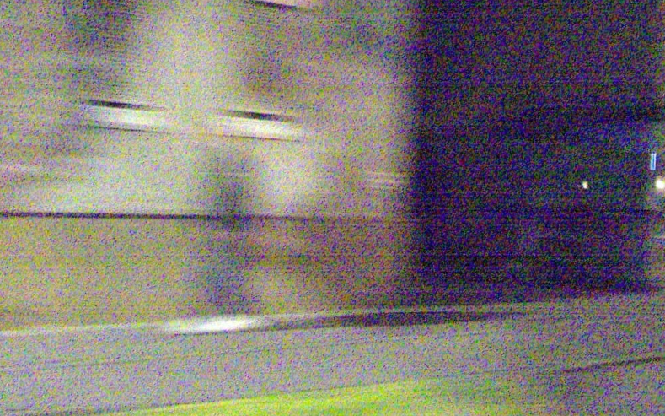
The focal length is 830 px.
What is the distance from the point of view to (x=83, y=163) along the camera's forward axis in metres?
8.07

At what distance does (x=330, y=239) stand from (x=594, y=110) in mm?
10032

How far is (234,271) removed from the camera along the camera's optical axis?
8070 mm

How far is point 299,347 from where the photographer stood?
7.05m

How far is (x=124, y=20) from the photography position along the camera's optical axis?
8237mm

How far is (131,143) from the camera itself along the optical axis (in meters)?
8.25

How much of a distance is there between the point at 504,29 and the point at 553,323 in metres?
13.8

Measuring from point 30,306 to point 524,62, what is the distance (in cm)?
1507

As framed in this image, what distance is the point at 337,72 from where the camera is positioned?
932cm

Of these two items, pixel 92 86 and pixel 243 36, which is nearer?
pixel 92 86

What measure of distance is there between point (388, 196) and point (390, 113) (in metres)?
0.92

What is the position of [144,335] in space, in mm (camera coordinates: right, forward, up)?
(-1644, 7357, -1077)

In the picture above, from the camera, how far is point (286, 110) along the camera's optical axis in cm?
911

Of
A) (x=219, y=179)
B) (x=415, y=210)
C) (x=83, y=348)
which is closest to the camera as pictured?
(x=83, y=348)

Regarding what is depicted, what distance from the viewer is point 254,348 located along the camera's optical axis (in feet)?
22.8

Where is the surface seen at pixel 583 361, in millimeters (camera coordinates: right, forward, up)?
(2169, 7076, -1269)

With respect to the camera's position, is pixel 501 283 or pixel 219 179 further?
pixel 501 283

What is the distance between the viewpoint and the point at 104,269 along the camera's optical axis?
8.12m

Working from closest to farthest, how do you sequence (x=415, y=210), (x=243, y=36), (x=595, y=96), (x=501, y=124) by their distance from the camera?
(x=243, y=36), (x=595, y=96), (x=501, y=124), (x=415, y=210)

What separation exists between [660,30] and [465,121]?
20.8ft

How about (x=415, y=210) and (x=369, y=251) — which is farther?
(x=415, y=210)

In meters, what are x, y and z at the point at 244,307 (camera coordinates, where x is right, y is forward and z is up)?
(-0.84, 8.03, -0.92)

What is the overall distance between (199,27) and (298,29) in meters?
1.12
